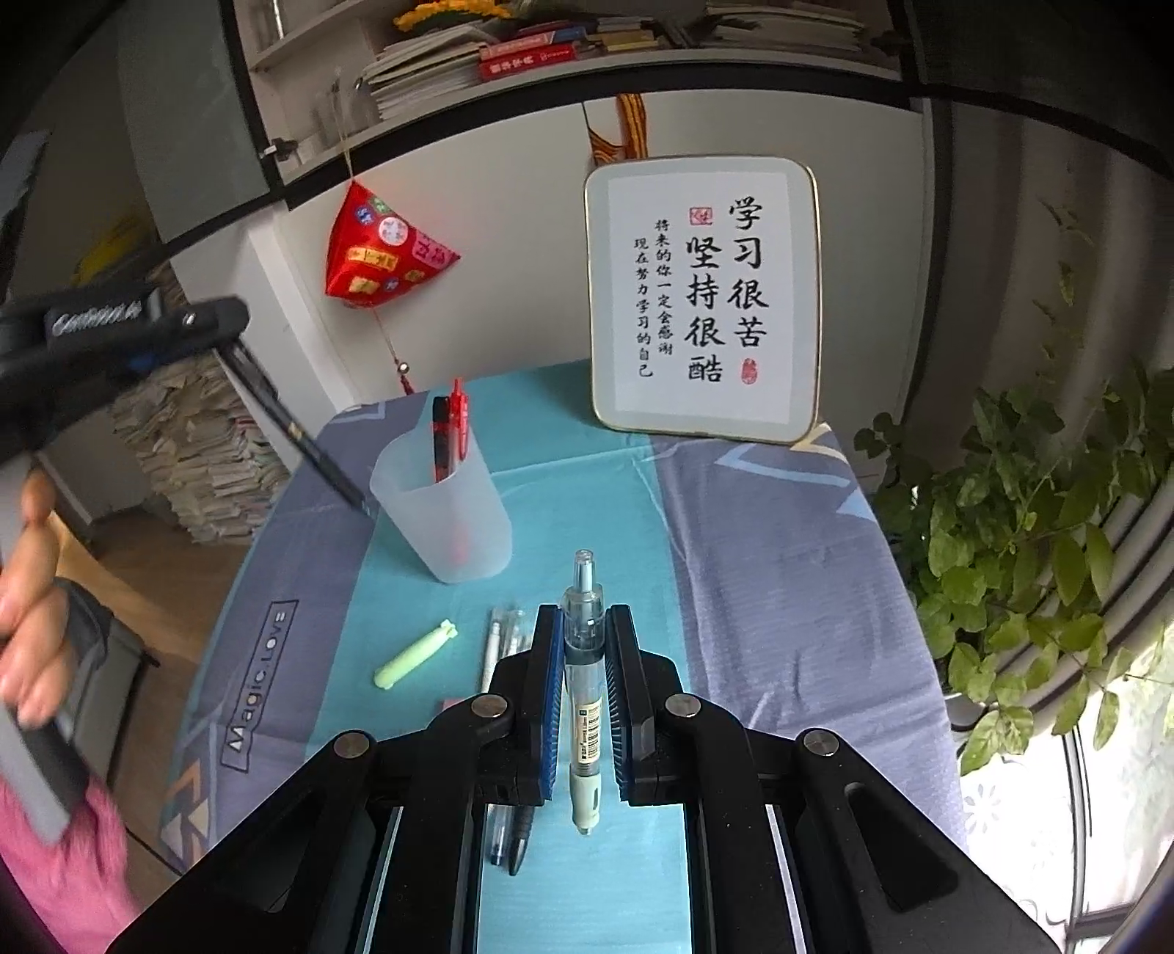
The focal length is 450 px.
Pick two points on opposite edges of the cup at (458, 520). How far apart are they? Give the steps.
True span ~ 11.6 cm
Edges: (405, 433), (492, 575)
Span in pixels = sqrt((492 - 405)**2 + (575 - 433)**2) = 167 px
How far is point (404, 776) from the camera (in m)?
0.062
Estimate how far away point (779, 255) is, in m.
0.285
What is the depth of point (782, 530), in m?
0.288
